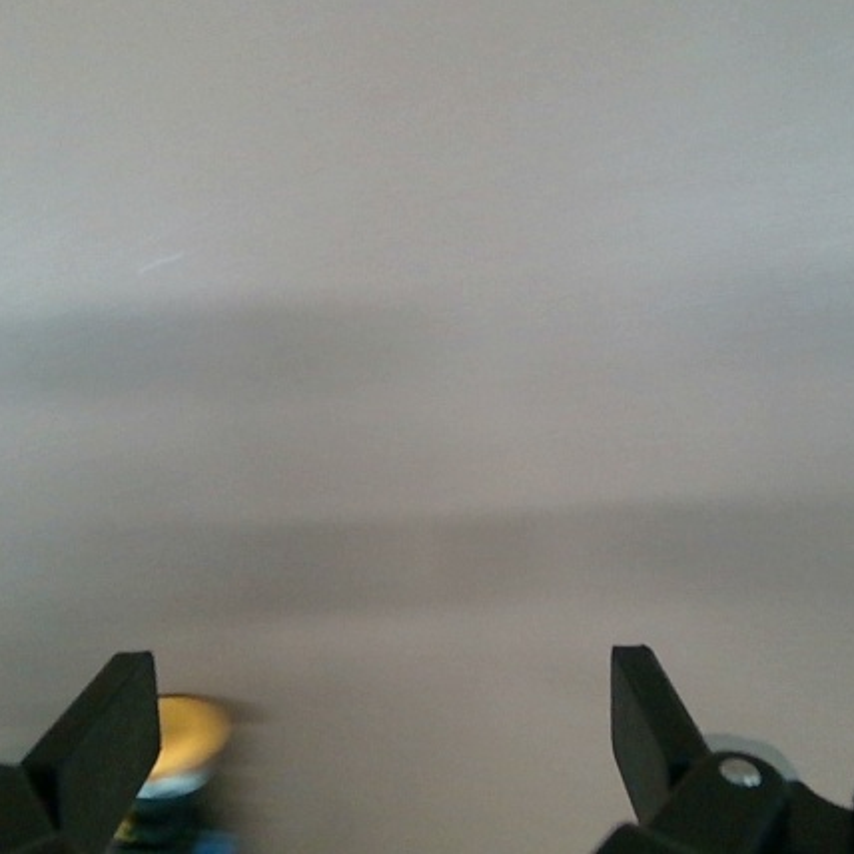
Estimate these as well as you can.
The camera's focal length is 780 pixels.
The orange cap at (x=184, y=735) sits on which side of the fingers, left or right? Left
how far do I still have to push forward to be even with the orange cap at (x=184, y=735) 9.6 cm
